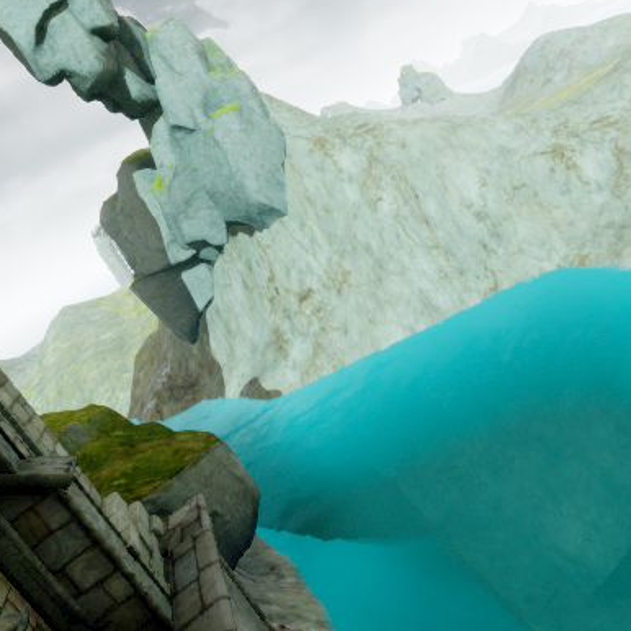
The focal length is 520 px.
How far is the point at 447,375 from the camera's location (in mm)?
24628

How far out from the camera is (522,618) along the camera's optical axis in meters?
15.7

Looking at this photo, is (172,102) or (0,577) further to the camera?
(172,102)

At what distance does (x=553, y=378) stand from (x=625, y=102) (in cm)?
1383

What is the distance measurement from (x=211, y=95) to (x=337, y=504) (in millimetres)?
21751

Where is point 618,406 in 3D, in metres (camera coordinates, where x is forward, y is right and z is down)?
(20.03, 11.95, 3.52)

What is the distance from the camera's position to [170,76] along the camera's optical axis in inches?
1057

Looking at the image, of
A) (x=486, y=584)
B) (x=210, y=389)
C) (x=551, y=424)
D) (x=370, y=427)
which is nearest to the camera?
(x=486, y=584)

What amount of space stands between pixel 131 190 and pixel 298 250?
35.2 ft

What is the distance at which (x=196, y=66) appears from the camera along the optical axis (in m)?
27.3

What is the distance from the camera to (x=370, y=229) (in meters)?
26.7

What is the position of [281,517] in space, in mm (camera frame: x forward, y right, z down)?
(25598, -1443, 9282)

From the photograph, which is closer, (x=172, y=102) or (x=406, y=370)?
(x=406, y=370)

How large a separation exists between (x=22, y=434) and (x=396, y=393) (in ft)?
63.3

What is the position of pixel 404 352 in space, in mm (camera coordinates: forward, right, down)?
(25507, 4419, 1710)

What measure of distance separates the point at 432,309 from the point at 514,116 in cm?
1133

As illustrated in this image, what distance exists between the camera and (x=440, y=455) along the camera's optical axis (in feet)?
77.7

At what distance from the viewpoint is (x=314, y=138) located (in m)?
28.4

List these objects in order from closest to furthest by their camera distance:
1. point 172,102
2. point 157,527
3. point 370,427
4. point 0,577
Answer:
1. point 0,577
2. point 157,527
3. point 370,427
4. point 172,102

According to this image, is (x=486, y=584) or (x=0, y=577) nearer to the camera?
(x=0, y=577)

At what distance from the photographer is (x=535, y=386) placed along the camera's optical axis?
22.9 meters

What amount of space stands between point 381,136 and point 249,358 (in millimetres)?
14633

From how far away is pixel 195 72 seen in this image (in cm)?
2731
